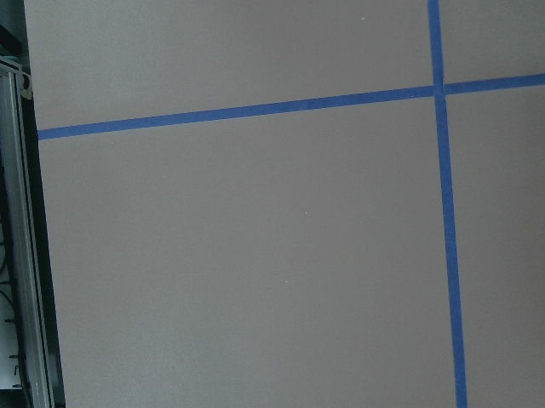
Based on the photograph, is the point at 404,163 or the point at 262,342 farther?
the point at 262,342

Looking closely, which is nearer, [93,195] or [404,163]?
[404,163]

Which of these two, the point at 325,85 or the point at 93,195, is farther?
the point at 93,195

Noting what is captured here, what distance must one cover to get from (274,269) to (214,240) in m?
0.069

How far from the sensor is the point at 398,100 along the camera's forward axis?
382 mm

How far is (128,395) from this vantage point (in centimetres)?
43.0

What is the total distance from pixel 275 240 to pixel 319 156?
0.312 feet

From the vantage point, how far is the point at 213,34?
0.400 m

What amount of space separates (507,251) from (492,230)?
2.4cm

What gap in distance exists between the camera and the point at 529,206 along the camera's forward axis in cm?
37.2

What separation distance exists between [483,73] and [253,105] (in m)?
0.220

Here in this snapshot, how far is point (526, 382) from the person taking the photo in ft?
1.248

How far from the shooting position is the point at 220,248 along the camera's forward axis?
41.1 cm

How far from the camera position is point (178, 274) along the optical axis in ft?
1.369

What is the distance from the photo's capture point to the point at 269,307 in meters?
0.408

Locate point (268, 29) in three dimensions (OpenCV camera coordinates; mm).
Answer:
(-4, -176, 394)

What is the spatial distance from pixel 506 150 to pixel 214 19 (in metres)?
0.312

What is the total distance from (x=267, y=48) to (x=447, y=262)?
0.902 feet

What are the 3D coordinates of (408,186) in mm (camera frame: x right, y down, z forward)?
(132, -19, 385)

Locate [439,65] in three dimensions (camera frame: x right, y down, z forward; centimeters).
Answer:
(15.9, -13.5, 37.6)

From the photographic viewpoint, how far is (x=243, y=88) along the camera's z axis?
0.400m
